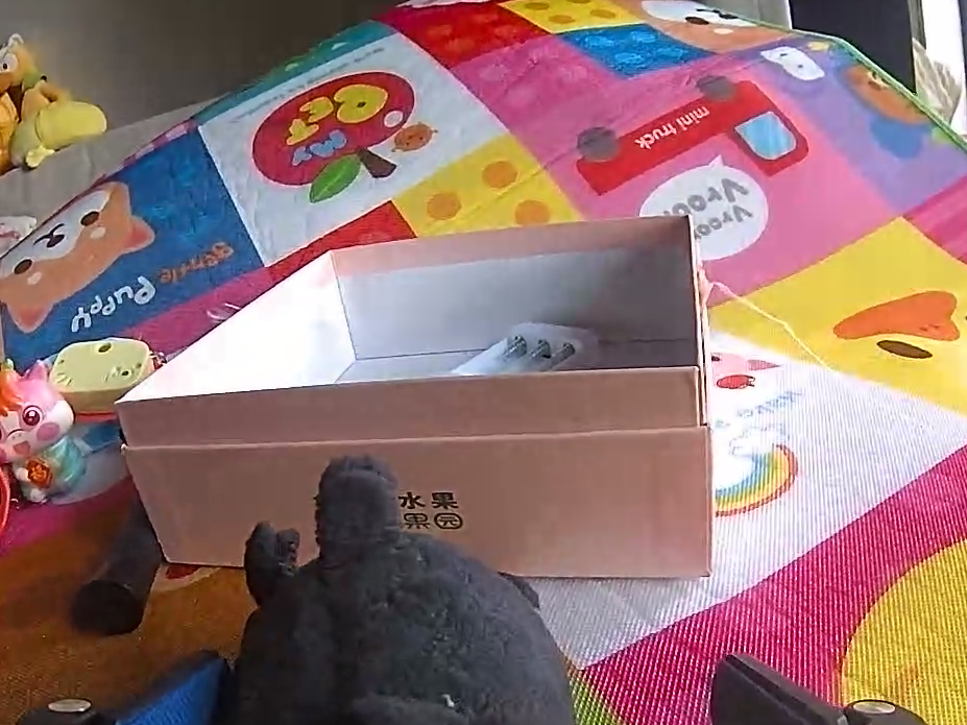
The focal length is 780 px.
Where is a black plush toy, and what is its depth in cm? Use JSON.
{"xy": [397, 719], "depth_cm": 9.7}
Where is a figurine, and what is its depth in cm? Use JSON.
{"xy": [27, 417], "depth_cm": 33.1}
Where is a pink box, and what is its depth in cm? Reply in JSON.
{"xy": [583, 469], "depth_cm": 21.7}
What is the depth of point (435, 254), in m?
0.396
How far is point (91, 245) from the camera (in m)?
0.517
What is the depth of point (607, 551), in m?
0.229
